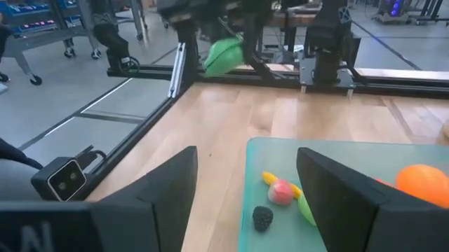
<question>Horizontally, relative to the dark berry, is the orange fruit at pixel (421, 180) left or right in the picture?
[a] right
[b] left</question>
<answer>a</answer>
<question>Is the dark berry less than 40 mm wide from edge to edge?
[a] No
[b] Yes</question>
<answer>b</answer>
